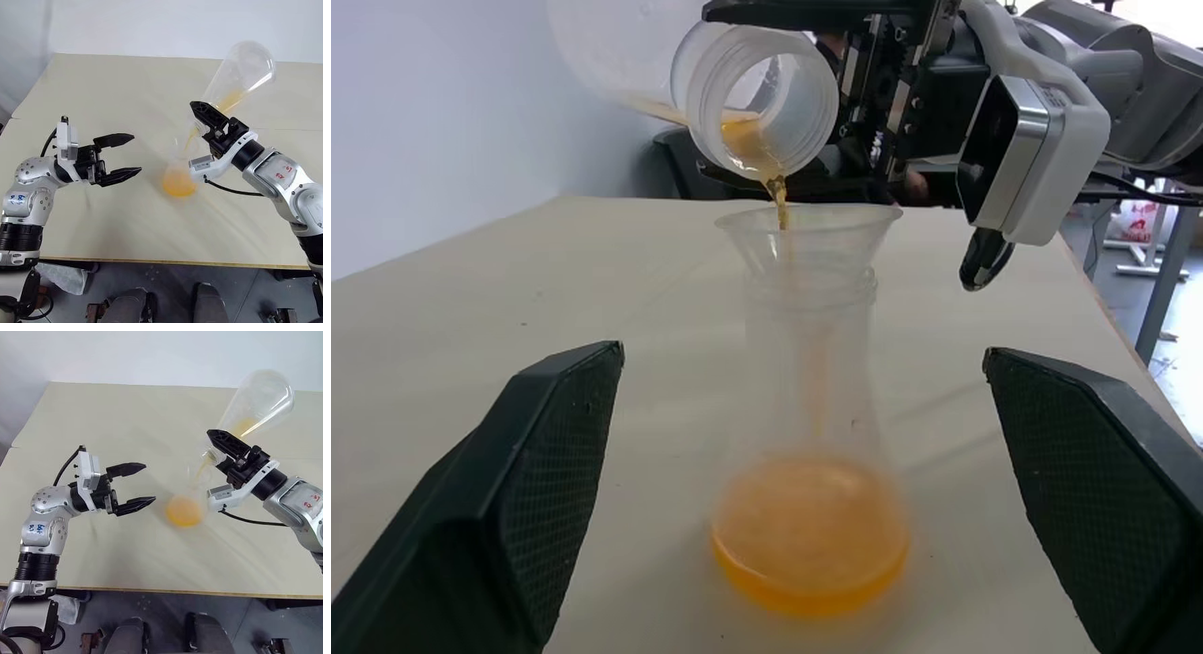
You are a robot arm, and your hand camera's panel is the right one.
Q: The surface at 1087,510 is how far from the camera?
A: approximately 0.070 metres
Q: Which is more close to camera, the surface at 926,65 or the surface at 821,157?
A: the surface at 926,65
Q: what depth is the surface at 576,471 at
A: approximately 0.078 metres
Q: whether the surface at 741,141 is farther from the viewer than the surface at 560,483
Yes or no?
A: yes
